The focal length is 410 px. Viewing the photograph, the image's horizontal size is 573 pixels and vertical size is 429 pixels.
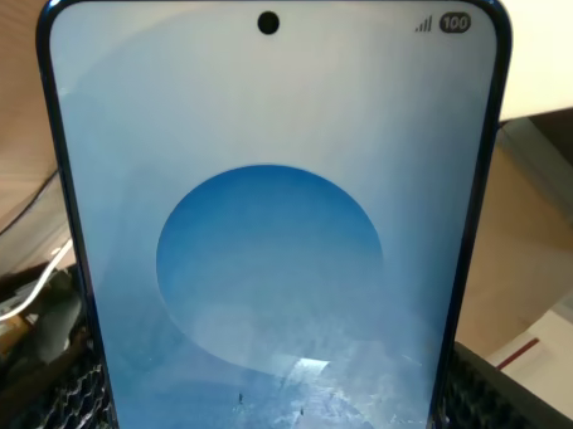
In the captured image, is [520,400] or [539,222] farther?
[539,222]

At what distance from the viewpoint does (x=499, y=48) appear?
6.3 cm

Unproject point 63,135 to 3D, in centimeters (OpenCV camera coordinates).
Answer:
(-3.7, -1.3, 6.7)

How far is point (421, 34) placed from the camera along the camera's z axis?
62 millimetres

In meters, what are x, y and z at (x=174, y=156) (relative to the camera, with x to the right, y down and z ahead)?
(-0.019, -0.010, 0.068)

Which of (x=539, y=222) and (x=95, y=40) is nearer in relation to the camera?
(x=95, y=40)

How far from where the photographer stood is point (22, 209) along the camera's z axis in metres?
0.41

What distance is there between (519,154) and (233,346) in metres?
0.99

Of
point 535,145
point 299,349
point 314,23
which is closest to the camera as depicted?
point 314,23

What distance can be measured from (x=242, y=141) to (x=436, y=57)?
0.03 meters

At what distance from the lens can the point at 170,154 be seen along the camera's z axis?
0.07 metres

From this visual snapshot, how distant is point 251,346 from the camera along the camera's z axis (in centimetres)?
8.1

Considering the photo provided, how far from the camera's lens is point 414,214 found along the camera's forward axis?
2.83 inches

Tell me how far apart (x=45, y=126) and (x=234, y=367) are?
0.32 metres

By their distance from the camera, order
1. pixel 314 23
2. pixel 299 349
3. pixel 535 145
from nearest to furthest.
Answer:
1. pixel 314 23
2. pixel 299 349
3. pixel 535 145

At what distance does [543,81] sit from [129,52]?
0.69m

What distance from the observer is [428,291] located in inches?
3.03

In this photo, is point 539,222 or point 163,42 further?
point 539,222

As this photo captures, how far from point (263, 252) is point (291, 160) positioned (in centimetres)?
1.8

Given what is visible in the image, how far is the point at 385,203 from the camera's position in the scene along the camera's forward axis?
0.233 ft

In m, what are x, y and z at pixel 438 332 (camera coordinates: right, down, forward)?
(0.030, 0.023, 0.080)

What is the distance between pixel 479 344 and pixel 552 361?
131.7cm

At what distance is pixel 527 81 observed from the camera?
638 millimetres
